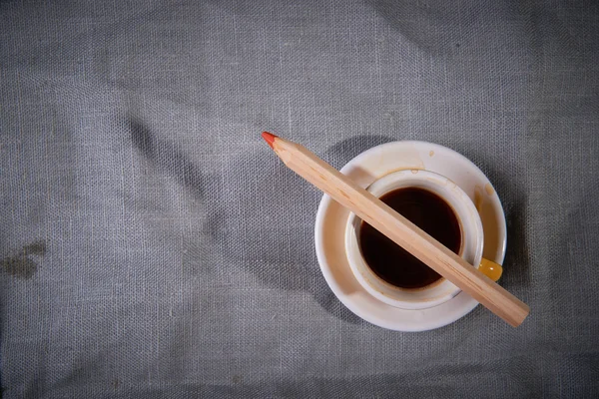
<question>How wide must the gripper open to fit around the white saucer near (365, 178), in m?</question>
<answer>I'd say 0.107 m.</answer>
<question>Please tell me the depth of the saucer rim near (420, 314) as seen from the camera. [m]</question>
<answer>It's 0.398 m away.</answer>
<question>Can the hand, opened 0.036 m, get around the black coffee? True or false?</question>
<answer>false</answer>
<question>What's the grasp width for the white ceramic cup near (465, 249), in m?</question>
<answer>0.075 m wide.</answer>
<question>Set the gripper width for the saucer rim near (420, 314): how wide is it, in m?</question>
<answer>Maybe 0.108 m.</answer>
